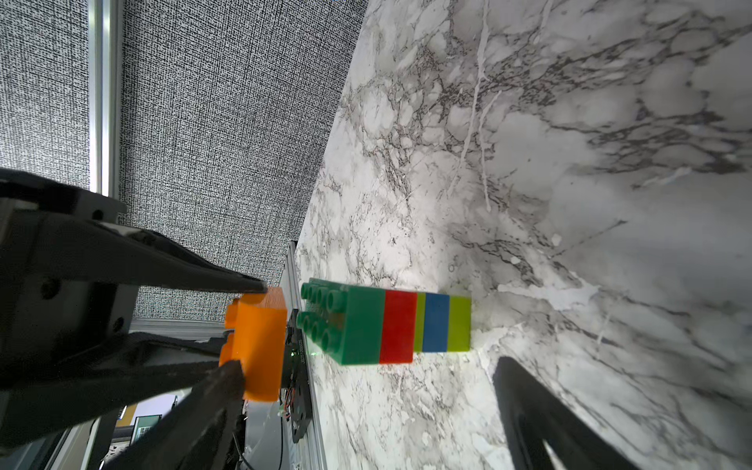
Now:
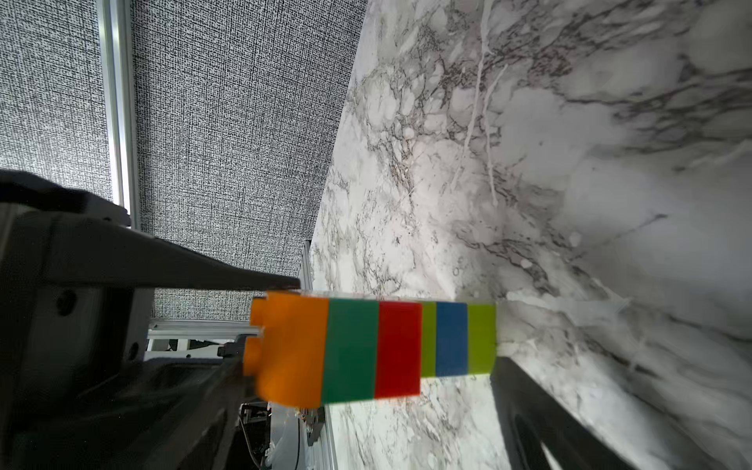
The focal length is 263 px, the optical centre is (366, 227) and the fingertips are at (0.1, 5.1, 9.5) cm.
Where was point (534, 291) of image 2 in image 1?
[521, 283]
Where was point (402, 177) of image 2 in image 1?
[399, 182]
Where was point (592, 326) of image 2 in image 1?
[569, 310]
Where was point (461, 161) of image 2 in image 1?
[458, 171]
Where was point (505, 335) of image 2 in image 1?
[496, 321]
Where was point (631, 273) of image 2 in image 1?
[599, 266]
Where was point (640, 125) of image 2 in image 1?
[607, 150]
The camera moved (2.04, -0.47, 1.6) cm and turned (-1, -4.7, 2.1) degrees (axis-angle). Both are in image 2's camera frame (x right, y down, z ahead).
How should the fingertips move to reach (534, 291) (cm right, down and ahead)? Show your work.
Same point in image 1: (521, 283)
Lens distortion: small
With the camera's turn undone = (521, 283) rotated by (1, 4.7, -2.1) degrees = (553, 275)
Disparity in x = 553 - 534 = 19 px
Pixels from centre = 553 - 366 = 187 px
Depth = (focal length × move right - pixels from centre × move ahead) / disparity = (263 × 2.04 - 187 × 1.6) / 19 = (536.52 - 299.2) / 19 = 237.32 / 19 = 12.5 cm
Right of the camera ≈ 8.0 cm
Down from the camera ≈ 2.8 cm
From the fingertips = (right, down, depth) - fingertips = (8.0, 2.8, 12.5) - (0.1, 5.1, 9.5) = (7.9, -2.3, 3.0) cm
Is that point where the fingertips would close? no
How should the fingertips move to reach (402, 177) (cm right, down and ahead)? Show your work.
Same point in image 1: (399, 182)
Lens distortion: small
With the camera's turn undone = (399, 182) rotated by (1, 4.7, -2.1) degrees = (420, 175)
Disparity in x = 420 - 402 = 18 px
Pixels from centre = 420 - 366 = 54 px
Depth = (focal length × move right - pixels from centre × move ahead) / disparity = (263 × 2.04 - 54 × 1.6) / 18 = (536.52 - 86.4) / 18 = 450.12 / 18 = 25.0 cm
Right of the camera ≈ 3.4 cm
Down from the camera ≈ -4.5 cm
From the fingertips = (right, down, depth) - fingertips = (3.4, -4.5, 25.0) - (0.1, 5.1, 9.5) = (3.3, -9.6, 15.5) cm
Is that point where the fingertips would close? no
